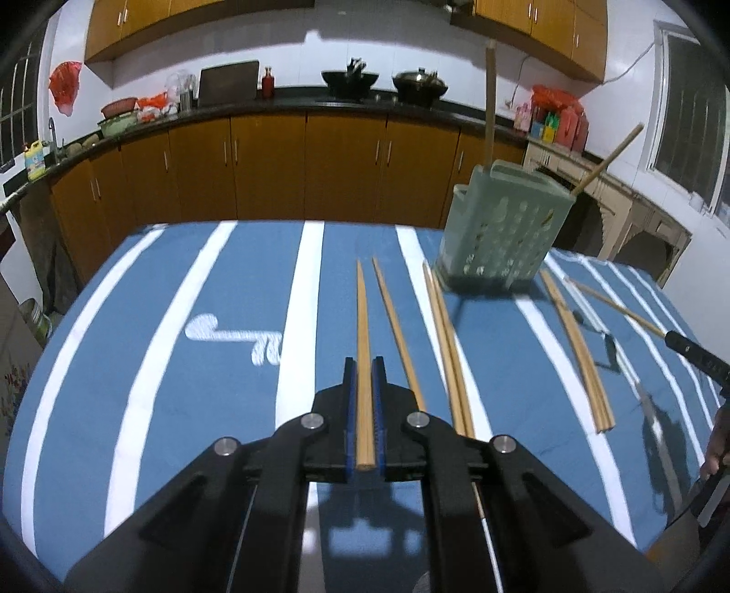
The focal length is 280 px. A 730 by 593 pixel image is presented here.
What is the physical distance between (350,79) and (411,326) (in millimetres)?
1431

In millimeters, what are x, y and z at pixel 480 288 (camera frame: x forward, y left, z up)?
(315, -139, 11)

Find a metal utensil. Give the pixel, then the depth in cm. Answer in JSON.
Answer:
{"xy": [589, 314], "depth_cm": 31.4}

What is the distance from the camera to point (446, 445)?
0.227ft

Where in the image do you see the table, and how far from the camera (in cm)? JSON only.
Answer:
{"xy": [183, 296], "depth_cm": 25.9}

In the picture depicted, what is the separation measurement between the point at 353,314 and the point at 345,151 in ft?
3.980

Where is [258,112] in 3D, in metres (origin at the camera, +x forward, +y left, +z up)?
(1.051, 0.500, 0.878)

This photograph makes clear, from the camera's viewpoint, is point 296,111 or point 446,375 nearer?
point 446,375

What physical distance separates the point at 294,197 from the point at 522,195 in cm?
133.9

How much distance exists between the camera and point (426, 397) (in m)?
0.208

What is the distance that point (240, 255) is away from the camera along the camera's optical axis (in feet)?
1.061

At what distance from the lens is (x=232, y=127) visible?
1.076m

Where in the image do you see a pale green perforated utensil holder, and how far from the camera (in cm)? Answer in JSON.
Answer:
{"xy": [502, 228], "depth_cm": 25.7}

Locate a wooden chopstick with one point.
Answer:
(363,329)

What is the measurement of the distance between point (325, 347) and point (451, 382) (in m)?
0.110

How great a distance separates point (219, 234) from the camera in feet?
1.164

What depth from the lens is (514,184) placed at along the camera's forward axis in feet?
0.716

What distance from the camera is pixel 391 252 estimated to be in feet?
1.183

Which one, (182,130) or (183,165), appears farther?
(183,165)

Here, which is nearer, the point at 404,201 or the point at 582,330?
the point at 582,330

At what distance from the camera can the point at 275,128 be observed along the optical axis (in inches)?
43.99
